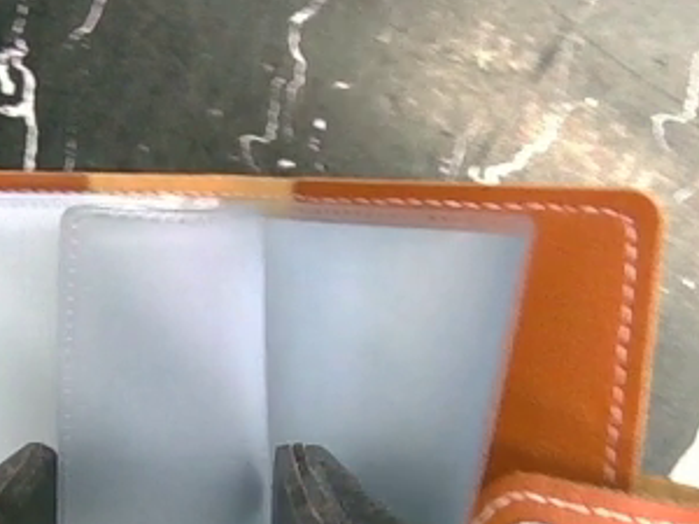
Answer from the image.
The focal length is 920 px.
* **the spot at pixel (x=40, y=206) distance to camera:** 16.1 centimetres
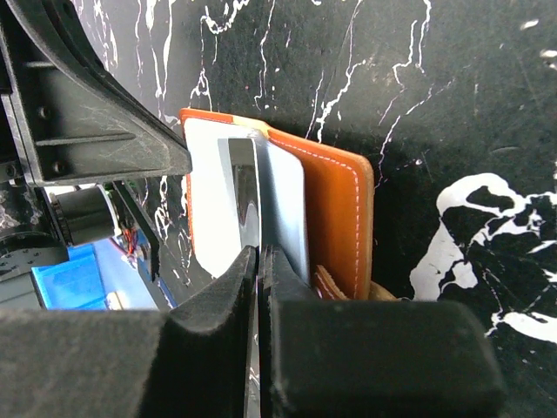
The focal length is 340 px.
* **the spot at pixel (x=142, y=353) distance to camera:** 3.4 centimetres
